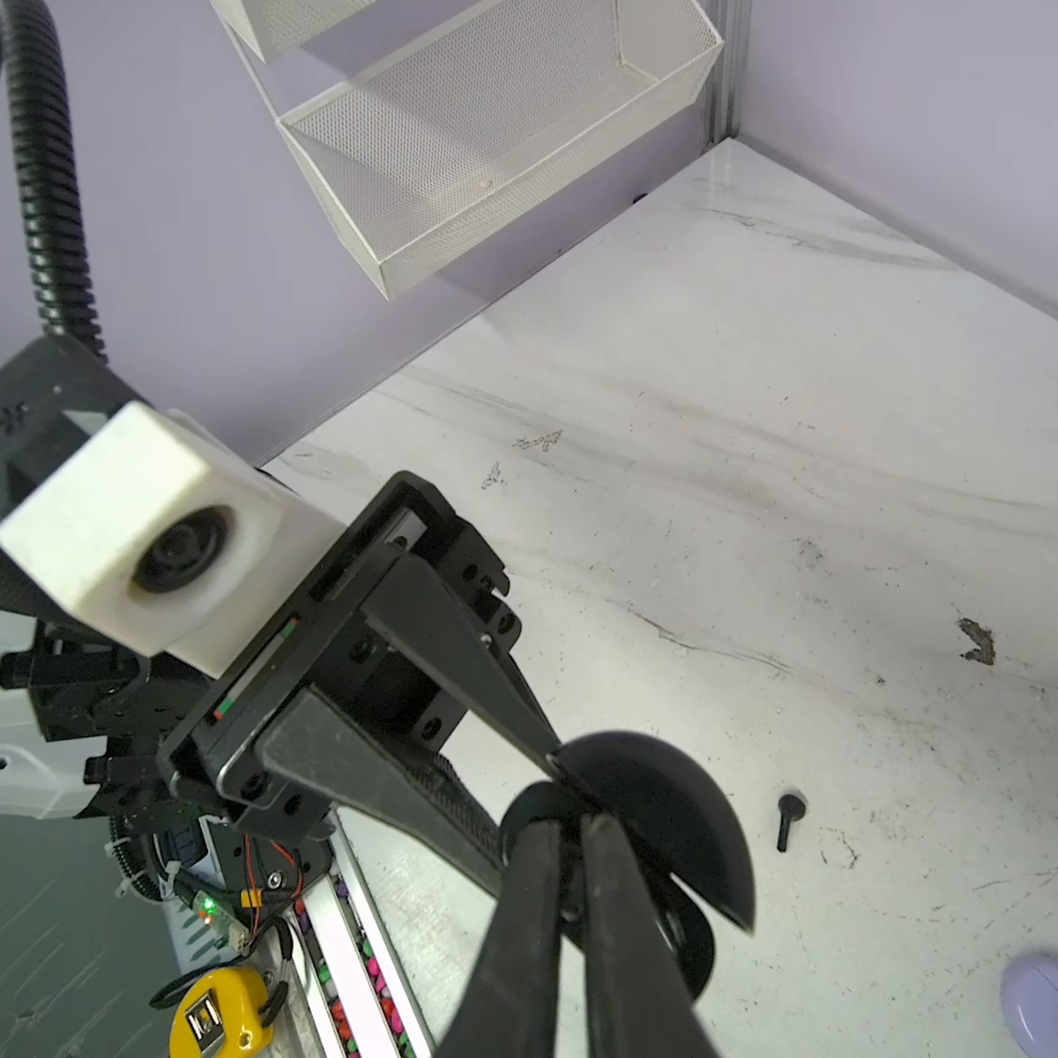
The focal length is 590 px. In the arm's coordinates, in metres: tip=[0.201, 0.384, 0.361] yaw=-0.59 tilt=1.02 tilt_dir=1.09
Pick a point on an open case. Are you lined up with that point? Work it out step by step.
Open case: at (653, 825)
Going straight down, the gripper lands at: (652, 879)
Gap right in the picture ≈ 0.015 m
Gap up in the picture ≈ 0.004 m
Picture right, in the arm's axes = (cos(yaw), sin(yaw)) = (cos(-0.59), sin(-0.59)) = (0.831, -0.556)
Picture up, in the arm's axes = (-sin(yaw), cos(yaw)) = (0.556, 0.831)
Move = gap right * picture right + gap up * picture up = 0.015 * (0.831, -0.556) + 0.004 * (0.556, 0.831) = (0.015, -0.005) m
New position = tip + move = (0.201, 0.384) + (0.015, -0.005) = (0.216, 0.379) m
Length of the move = sqrt(0.015^2 + (-0.005)^2) = 0.016 m
Lined up (within 0.02 m)? 0.016 < 0.02, so yes
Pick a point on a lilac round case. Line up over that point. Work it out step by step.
Lilac round case: at (1057, 1008)
Going straight down, the gripper lands at: (652, 879)
Gap right in the picture ≈ 0.207 m
Gap up in the picture ≈ -0.058 m
Picture right, in the arm's axes = (cos(yaw), sin(yaw)) = (cos(-0.59), sin(-0.59)) = (0.831, -0.556)
Picture up, in the arm's axes = (-sin(yaw), cos(yaw)) = (0.556, 0.831)
Move = gap right * picture right + gap up * picture up = 0.207 * (0.831, -0.556) + (-0.058) * (0.556, 0.831) = (0.140, -0.163) m
New position = tip + move = (0.201, 0.384) + (0.140, -0.163) = (0.341, 0.221) m
Length of the move = sqrt(0.140^2 + (-0.163)^2) = 0.215 m
Lined up before moving (within 0.02 m)? 0.215 >= 0.02, so no
